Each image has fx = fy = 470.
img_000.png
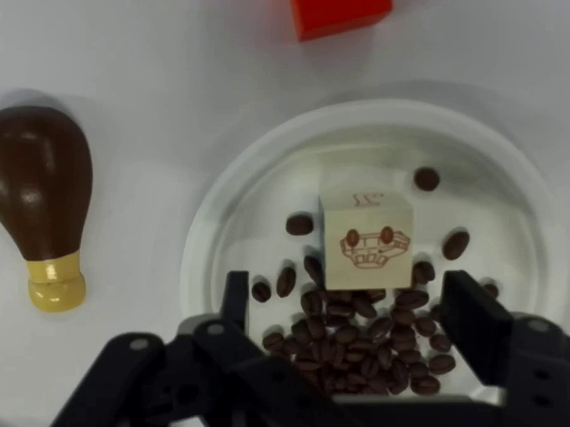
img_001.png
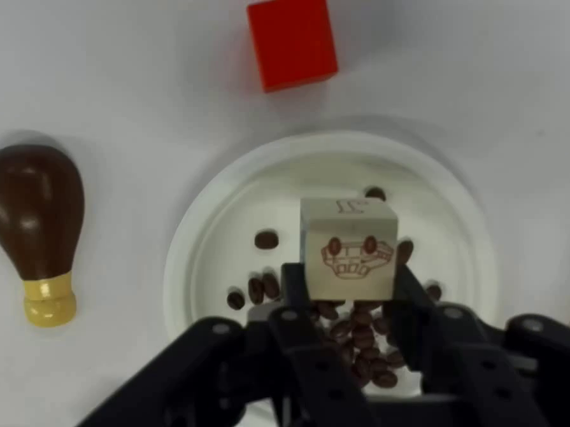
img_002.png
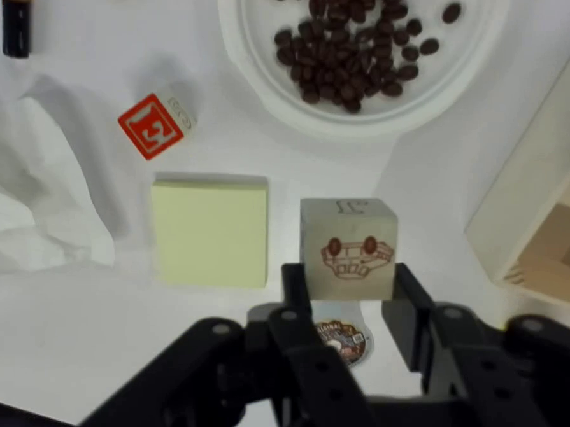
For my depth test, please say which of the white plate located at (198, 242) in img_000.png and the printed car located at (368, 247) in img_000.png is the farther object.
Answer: The white plate is the more distant one.
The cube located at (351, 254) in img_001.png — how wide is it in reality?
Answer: Just about 0.032 metres.
